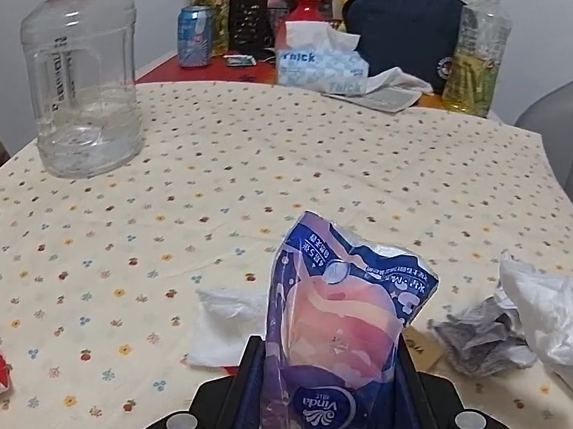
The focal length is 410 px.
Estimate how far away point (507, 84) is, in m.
1.010
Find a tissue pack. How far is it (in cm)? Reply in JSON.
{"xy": [343, 298], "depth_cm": 11.6}
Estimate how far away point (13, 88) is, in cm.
103.0
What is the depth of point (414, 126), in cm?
55.5
